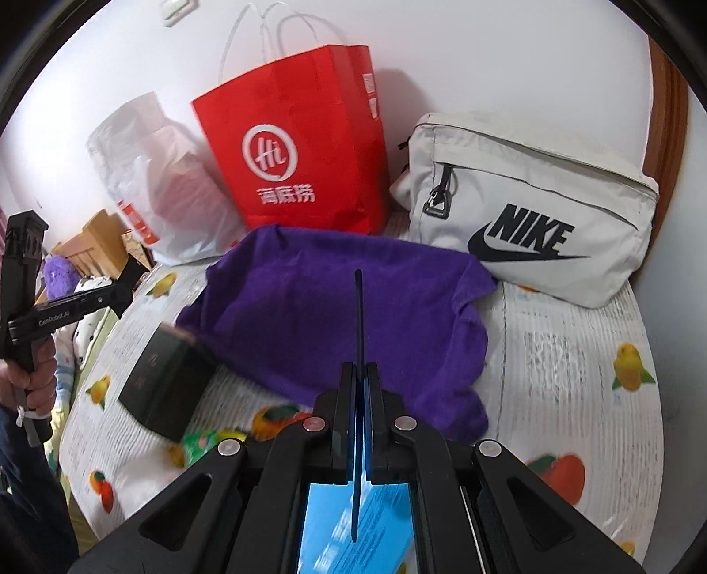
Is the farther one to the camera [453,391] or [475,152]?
[475,152]

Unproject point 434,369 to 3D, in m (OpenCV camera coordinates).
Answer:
(0.071, 0.065, 0.245)

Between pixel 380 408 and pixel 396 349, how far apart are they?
0.609 feet

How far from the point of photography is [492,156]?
0.765 feet

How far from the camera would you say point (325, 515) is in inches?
5.27

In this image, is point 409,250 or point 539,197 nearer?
point 539,197

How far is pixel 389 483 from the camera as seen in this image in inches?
2.58

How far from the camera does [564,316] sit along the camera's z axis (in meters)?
0.25

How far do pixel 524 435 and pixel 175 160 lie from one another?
581 mm

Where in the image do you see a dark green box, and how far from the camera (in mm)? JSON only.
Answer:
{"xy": [164, 380], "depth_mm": 220}

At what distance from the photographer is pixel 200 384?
26.5cm

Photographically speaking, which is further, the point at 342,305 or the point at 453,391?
the point at 342,305

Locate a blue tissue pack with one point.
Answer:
[358, 521]

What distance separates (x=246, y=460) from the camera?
6.4 centimetres

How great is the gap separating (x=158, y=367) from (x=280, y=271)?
212 millimetres

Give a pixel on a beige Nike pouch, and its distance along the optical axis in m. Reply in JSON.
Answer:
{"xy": [530, 212], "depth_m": 0.231}

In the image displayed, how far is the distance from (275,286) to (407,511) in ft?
1.01

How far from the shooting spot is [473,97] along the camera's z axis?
11.15 inches

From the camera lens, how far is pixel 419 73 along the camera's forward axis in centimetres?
27.7

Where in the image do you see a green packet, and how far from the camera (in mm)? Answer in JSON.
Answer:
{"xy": [199, 442], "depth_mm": 207}

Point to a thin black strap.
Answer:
(359,318)

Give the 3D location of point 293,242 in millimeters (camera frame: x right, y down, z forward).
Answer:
(-96, -86, 386)
